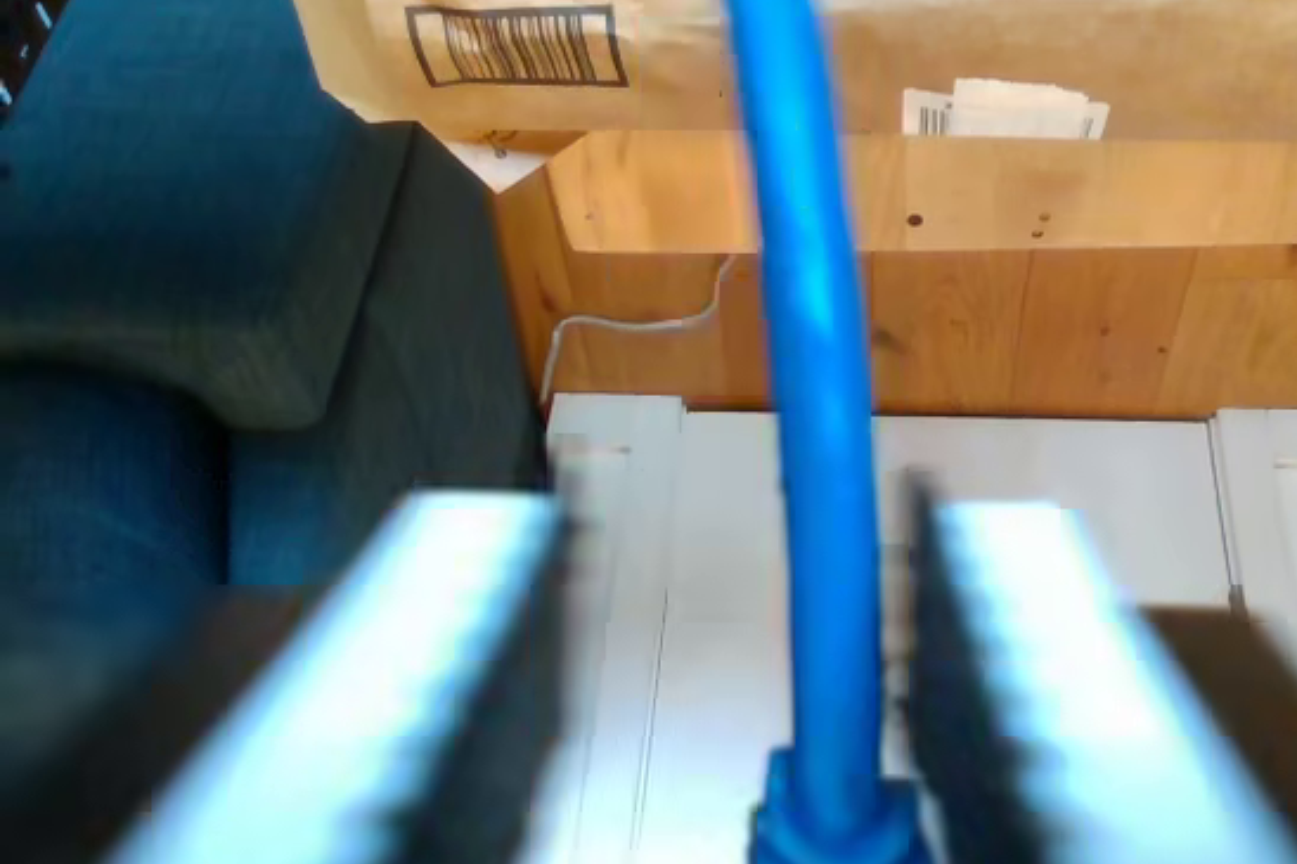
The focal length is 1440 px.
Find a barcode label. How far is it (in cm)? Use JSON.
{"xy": [538, 43], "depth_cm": 52.8}
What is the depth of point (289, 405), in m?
1.157
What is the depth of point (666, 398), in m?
2.042
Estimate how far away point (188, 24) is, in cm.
125.2
